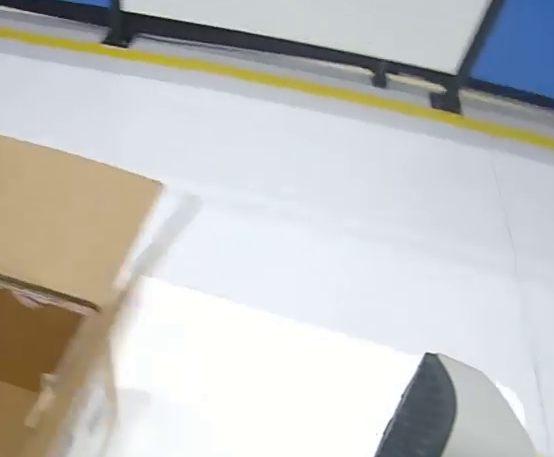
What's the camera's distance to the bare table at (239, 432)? 1.4 ft.
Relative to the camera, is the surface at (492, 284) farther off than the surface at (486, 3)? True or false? False.
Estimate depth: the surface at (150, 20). 7.7 ft.
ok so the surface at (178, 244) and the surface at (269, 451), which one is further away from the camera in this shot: The surface at (178, 244).
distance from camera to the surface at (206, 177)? 5.7 ft.
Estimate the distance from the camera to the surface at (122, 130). 6.1 ft.
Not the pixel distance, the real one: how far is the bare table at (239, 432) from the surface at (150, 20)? 7.6 ft.
